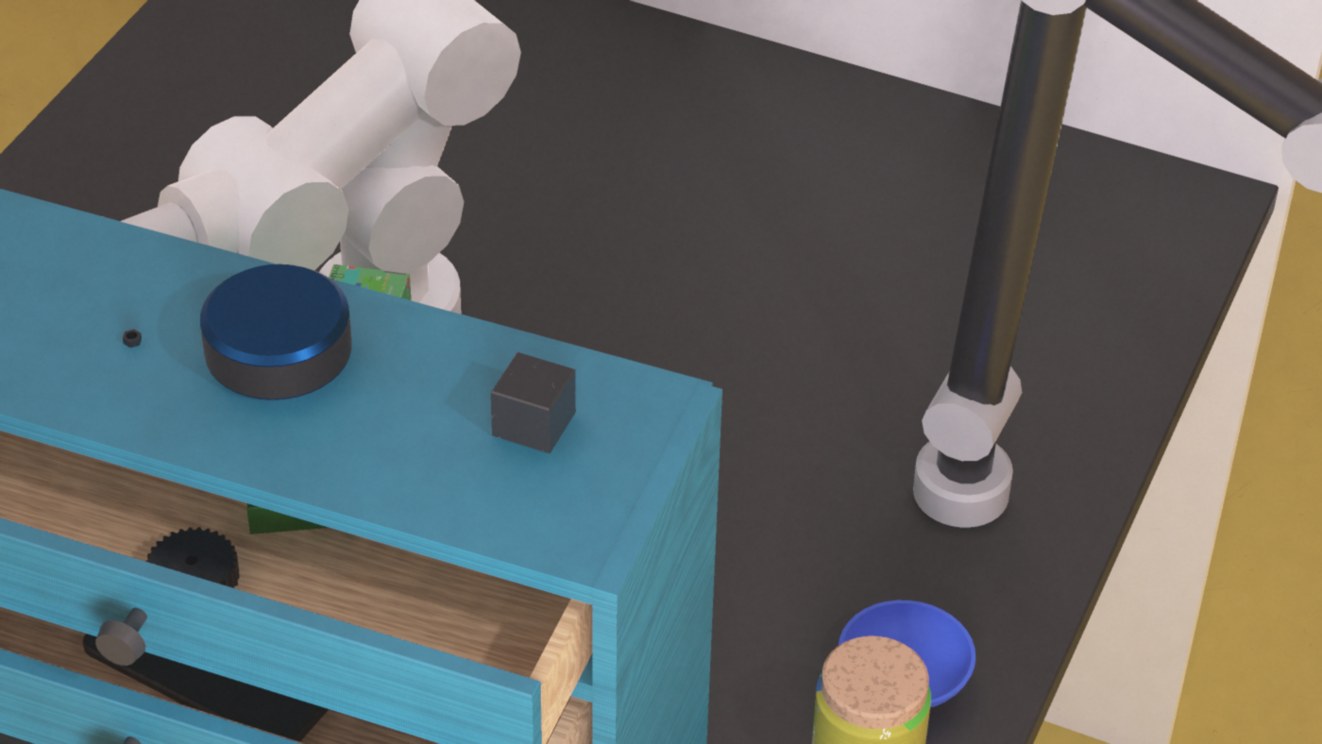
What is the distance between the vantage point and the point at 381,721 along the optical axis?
158.0 cm

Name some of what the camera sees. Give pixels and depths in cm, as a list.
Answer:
- can (276, 331): 163.6 cm
- nut (129, 335): 167.9 cm

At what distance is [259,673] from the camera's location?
62.62 inches

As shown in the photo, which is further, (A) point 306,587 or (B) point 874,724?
(B) point 874,724

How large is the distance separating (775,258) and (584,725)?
80.0 centimetres

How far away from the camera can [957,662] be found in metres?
2.058

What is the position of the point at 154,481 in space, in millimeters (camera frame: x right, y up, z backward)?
(-300, -65, -1708)

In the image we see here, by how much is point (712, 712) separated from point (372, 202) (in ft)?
1.537

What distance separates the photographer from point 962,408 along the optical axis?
2086 millimetres

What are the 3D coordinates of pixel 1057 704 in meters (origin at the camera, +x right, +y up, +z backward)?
(0.414, -0.348, -3.014)

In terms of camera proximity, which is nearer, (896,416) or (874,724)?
(874,724)

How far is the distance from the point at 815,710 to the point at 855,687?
4.3 centimetres

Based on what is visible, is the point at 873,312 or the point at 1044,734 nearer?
the point at 873,312

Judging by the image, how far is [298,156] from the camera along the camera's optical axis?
212.7cm

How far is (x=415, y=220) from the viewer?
86.62 inches

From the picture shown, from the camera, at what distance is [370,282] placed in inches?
80.61

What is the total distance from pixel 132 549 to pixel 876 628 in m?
0.622

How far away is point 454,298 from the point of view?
2291 millimetres
